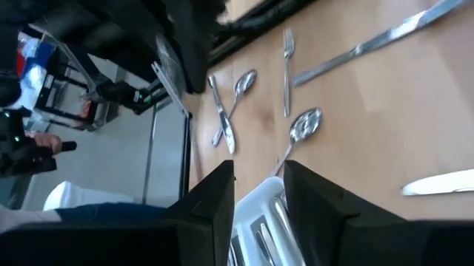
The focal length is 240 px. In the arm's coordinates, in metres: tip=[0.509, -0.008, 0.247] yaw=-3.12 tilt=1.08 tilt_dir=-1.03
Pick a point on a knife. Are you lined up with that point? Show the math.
Knife: at (453, 182)
Going straight down, the gripper lands at: (393, 229)
Offset right in the image ≈ 0.067 m
Offset up in the image ≈ 0.039 m
Image right, in the arm's axes = (cos(yaw), sin(yaw)) = (cos(-3.12), sin(-3.12)) = (-1.000, -0.022)
Image up, in the arm's axes = (-sin(yaw), cos(yaw)) = (0.022, -1.000)
Move = offset right × image right + offset up × image up = 0.067 × (-1.000, -0.022) + 0.039 × (0.022, -1.000) = (-0.066, -0.040) m
New position = tip + move = (0.509, -0.008) + (-0.066, -0.040) = (0.443, -0.048) m
Distance to move = √((-0.066)² + (-0.040)²) = 0.077 m
Lined up (within 0.02 m)? 0.077 ≥ 0.02, so no
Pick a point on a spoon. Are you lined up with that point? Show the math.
Spoon: at (305, 125)
Going straight down, the gripper lands at: (393, 229)
Offset right in the image ≈ -0.074 m
Offset up in the image ≈ 0.157 m
Image right, in the arm's axes = (cos(yaw), sin(yaw)) = (cos(-3.12), sin(-3.12)) = (-1.000, -0.022)
Image up, in the arm's axes = (-sin(yaw), cos(yaw)) = (0.022, -1.000)
Move = offset right × image right + offset up × image up = -0.074 × (-1.000, -0.022) + 0.157 × (0.022, -1.000) = (0.077, -0.155) m
New position = tip + move = (0.509, -0.008) + (0.077, -0.155) = (0.586, -0.163) m
Distance to move = √(0.077² + (-0.155)²) = 0.173 m
Lined up (within 0.02 m)? 0.173 ≥ 0.02, so no
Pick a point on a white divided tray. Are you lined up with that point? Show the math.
White divided tray: at (252, 207)
Going straight down, the gripper lands at: (393, 229)
Offset right in the image ≈ -0.170 m
Offset up in the image ≈ 0.043 m
Image right, in the arm's axes = (cos(yaw), sin(yaw)) = (cos(-3.12), sin(-3.12)) = (-1.000, -0.022)
Image up, in the arm's axes = (-sin(yaw), cos(yaw)) = (0.022, -1.000)
Move = offset right × image right + offset up × image up = -0.170 × (-1.000, -0.022) + 0.043 × (0.022, -1.000) = (0.171, -0.039) m
New position = tip + move = (0.509, -0.008) + (0.171, -0.039) = (0.680, -0.047) m
Distance to move = √(0.171² + (-0.039)²) = 0.175 m
Lined up (within 0.02 m)? 0.175 ≥ 0.02, so no
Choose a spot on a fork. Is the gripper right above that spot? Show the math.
Fork: at (289, 40)
Going straight down, the gripper lands at: (393, 229)
Offset right in the image ≈ -0.074 m
Offset up in the image ≈ 0.339 m
Image right, in the arm's axes = (cos(yaw), sin(yaw)) = (cos(-3.12), sin(-3.12)) = (-1.000, -0.022)
Image up, in the arm's axes = (-sin(yaw), cos(yaw)) = (0.022, -1.000)
Move = offset right × image right + offset up × image up = -0.074 × (-1.000, -0.022) + 0.339 × (0.022, -1.000) = (0.081, -0.337) m
New position = tip + move = (0.509, -0.008) + (0.081, -0.337) = (0.590, -0.345) m
Distance to move = √(0.081² + (-0.337)²) = 0.347 m
Lined up (within 0.02 m)? 0.347 ≥ 0.02, so no
